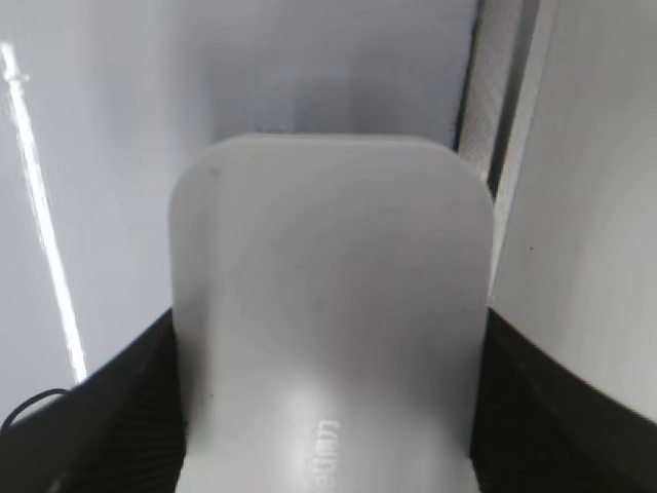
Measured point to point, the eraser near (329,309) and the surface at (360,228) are 18 mm apart.
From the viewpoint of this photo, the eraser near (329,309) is 104 mm away.
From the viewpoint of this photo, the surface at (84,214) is 152 mm away.
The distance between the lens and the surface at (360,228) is 101 mm.
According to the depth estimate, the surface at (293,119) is 138 mm from the camera.
